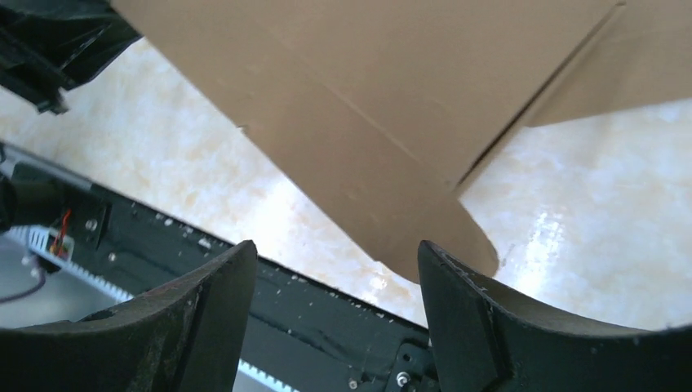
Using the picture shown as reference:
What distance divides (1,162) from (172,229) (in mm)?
345

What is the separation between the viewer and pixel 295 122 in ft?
0.674

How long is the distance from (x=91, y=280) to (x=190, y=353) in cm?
50.7

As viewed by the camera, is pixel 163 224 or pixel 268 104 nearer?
pixel 268 104

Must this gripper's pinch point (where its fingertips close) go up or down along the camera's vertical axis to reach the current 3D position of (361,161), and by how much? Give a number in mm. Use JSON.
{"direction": "up", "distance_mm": 41}

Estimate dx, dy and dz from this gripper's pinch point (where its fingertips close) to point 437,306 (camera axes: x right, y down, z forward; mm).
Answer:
(34, 15, -32)

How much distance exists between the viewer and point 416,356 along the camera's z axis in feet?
1.089

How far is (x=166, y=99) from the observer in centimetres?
44.3

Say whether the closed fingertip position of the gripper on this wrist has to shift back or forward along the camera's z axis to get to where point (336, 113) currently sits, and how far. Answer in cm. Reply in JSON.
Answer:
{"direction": "forward", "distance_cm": 6.1}

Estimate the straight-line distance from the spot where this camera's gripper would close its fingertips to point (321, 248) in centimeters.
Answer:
22.8

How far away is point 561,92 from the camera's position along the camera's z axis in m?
0.297

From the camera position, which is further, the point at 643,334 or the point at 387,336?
the point at 387,336

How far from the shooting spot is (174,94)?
17.25 inches

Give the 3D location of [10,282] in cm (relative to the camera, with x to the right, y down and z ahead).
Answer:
(-51.2, 12.7, 53.1)

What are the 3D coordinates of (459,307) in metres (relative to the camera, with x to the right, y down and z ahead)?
(0.031, 0.030, 0.096)

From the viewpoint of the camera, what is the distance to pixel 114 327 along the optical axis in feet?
0.194

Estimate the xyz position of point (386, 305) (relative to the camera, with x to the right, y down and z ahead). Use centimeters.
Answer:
(4.0, 10.7, 35.1)

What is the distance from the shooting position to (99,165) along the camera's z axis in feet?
1.576

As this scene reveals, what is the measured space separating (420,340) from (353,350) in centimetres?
6.9

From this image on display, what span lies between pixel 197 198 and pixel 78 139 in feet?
0.738

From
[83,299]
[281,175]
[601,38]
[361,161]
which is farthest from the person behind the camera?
[83,299]

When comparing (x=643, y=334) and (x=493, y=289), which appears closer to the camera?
(x=643, y=334)

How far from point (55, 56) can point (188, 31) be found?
10.0 centimetres

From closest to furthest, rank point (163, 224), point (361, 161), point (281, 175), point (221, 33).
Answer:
point (361, 161) → point (221, 33) → point (281, 175) → point (163, 224)

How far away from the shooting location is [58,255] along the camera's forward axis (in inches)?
19.63

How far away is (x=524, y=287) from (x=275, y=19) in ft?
0.970

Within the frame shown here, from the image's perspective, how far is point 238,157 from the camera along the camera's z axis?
0.408 m
